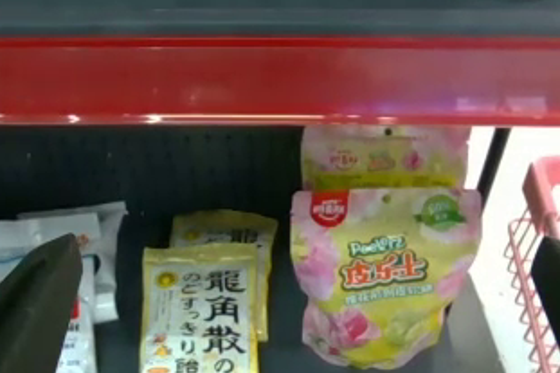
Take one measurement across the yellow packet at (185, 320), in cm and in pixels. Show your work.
True size ≈ 11.8 cm
Edges: (143, 322), (252, 319)
Apparent size = √((252 − 143)² + (322 − 319)²) = 109 px
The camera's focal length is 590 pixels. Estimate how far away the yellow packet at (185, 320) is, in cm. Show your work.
Distance = focal length × true size / apparent size = 590 × 11.8 / 109 = 63.9 cm
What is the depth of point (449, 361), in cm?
63.7
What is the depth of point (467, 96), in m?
0.27
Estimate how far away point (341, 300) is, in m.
0.56
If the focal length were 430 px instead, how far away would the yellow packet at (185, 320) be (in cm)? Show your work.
Distance = focal length × true size / apparent size = 430 × 11.8 / 109 = 46.6 cm
